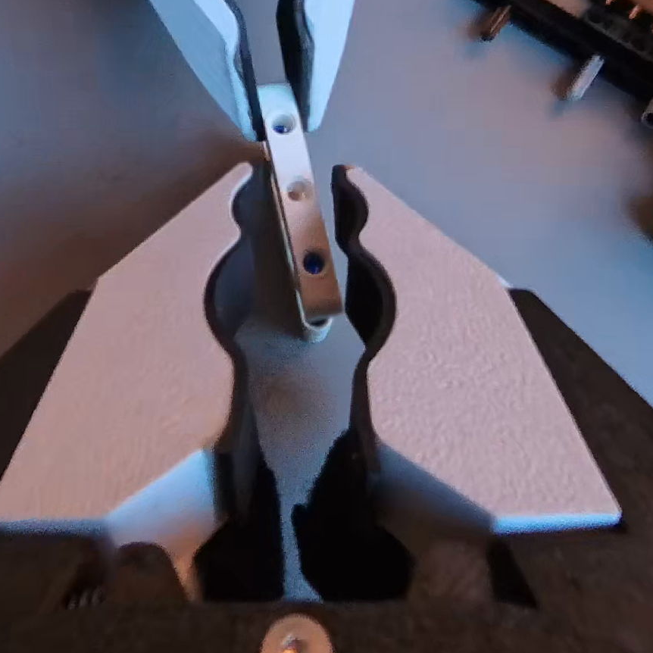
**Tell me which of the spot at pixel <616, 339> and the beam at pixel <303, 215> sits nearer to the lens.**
the beam at pixel <303, 215>

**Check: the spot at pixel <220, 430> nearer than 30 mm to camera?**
no

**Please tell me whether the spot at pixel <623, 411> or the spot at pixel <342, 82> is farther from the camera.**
the spot at pixel <342, 82>

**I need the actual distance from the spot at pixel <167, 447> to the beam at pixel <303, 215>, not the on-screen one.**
69 mm

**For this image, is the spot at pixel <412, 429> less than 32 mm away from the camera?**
no

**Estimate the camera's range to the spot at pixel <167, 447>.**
73 mm

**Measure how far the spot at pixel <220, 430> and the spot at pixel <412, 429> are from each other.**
23 mm

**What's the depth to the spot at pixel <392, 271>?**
99 mm

